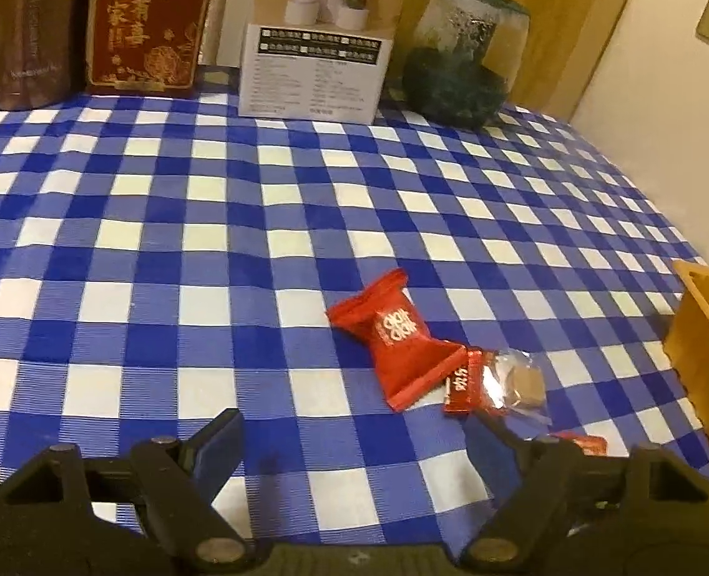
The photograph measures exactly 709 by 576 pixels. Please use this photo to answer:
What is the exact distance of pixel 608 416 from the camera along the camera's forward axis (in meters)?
0.252

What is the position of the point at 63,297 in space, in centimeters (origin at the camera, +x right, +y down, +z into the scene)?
(-15.6, 0.4, 21.5)

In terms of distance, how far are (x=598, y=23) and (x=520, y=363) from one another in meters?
0.590

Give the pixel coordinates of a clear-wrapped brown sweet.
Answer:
(522, 386)

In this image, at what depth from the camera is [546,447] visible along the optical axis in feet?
0.323

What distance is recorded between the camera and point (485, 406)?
0.742 feet

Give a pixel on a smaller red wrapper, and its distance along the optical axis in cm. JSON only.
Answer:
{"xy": [464, 386], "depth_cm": 23.1}

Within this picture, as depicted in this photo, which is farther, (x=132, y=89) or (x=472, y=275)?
(x=132, y=89)

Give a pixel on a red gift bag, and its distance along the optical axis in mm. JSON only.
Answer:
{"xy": [148, 12], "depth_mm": 332}

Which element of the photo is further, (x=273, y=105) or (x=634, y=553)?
(x=273, y=105)

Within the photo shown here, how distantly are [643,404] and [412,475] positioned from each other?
0.599 ft

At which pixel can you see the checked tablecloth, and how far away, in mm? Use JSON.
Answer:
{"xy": [120, 258], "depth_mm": 245}

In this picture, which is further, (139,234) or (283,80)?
(283,80)

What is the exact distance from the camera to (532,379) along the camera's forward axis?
0.808 ft

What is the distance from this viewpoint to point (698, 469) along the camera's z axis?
234 millimetres

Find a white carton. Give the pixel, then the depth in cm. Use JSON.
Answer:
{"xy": [319, 27], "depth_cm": 35.9}

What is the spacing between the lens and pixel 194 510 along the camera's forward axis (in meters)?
0.068

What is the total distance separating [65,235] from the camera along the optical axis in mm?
244

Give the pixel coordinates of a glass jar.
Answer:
(460,52)

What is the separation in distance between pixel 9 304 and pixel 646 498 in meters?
0.274

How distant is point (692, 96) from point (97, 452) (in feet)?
2.304

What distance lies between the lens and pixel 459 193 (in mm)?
392

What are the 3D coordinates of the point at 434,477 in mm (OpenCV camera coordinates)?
(37, 88, 201)
